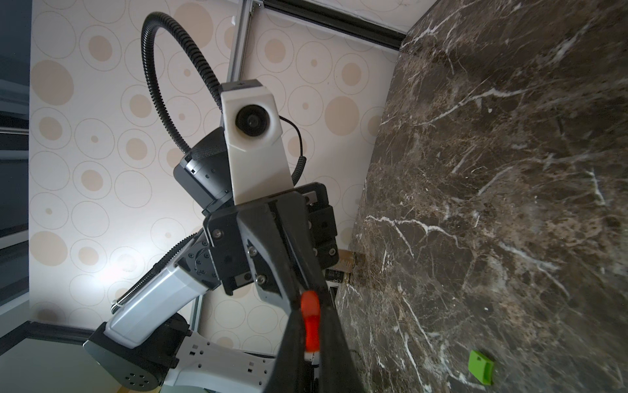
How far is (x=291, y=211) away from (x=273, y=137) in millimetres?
49

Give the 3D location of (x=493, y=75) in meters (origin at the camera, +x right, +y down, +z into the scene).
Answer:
(0.208, -0.129, 0.254)

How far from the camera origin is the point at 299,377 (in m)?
0.06

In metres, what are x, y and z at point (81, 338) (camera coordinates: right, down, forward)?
(-0.713, 0.410, 0.673)

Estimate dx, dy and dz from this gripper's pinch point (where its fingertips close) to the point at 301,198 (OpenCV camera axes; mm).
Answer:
(-10, -49, 65)

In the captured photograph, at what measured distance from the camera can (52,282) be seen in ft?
2.21

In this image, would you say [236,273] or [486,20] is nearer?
[236,273]

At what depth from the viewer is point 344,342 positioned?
0.244 ft

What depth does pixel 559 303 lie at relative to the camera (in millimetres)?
156

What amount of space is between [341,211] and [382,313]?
351 millimetres

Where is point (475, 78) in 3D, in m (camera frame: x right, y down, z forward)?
(0.207, -0.139, 0.282)

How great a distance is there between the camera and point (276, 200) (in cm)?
16.0

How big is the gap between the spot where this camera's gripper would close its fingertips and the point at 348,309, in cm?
51.0

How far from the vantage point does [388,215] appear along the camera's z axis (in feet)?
1.44

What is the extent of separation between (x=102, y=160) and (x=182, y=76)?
0.32 metres

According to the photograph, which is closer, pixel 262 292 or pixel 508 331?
pixel 262 292

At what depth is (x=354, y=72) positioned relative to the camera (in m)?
0.63

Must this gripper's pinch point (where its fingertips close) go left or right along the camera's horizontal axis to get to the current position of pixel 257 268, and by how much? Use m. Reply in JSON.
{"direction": "left", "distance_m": 0.040}

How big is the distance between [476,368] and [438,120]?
0.967 ft

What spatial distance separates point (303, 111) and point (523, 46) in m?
0.49

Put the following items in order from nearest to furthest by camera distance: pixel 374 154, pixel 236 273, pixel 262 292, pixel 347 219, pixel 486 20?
pixel 262 292
pixel 236 273
pixel 486 20
pixel 374 154
pixel 347 219

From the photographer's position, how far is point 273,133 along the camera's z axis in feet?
0.50

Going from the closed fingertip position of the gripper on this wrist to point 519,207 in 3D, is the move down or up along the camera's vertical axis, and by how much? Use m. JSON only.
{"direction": "up", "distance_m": 0.040}

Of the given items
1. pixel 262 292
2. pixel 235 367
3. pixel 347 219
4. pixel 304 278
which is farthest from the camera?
pixel 347 219

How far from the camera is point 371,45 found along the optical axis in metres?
0.62

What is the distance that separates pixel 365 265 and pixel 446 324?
0.26m

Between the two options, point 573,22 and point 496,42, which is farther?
point 496,42
